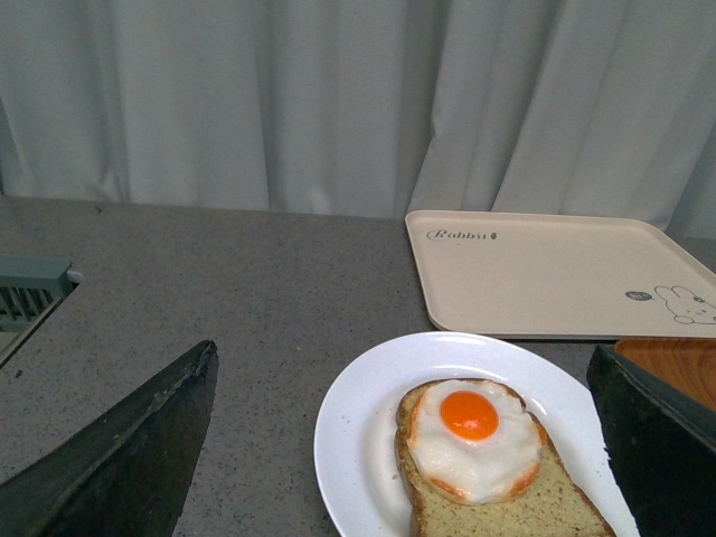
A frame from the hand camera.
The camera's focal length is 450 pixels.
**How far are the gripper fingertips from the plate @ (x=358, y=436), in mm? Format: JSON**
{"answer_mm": 238}

